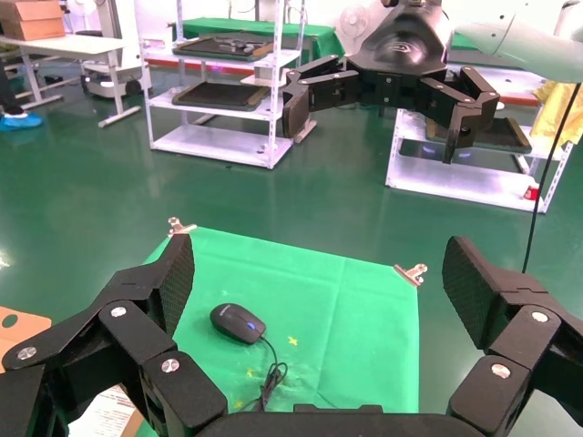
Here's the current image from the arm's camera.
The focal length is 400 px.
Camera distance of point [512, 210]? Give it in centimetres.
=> 214.4 cm
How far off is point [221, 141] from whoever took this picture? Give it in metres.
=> 2.704 m
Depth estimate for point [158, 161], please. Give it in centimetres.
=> 245.8 cm
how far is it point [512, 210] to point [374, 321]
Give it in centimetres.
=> 176.3 cm
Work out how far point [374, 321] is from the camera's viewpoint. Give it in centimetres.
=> 74.9 cm
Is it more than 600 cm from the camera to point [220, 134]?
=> nope
